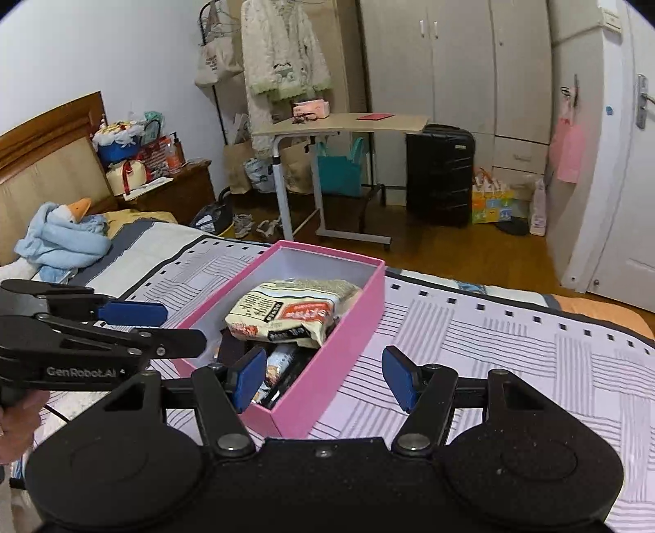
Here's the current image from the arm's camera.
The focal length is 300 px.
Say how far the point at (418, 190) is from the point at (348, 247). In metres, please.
The distance is about 0.48 metres.
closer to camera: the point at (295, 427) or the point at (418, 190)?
The point at (295, 427), it seems.
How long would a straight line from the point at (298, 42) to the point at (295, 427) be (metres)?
Looks like 1.69 metres.
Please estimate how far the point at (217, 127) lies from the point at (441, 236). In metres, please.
It's about 1.52 metres.
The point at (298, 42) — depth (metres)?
1.22 metres from the camera.
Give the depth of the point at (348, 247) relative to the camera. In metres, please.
About 1.46 metres.
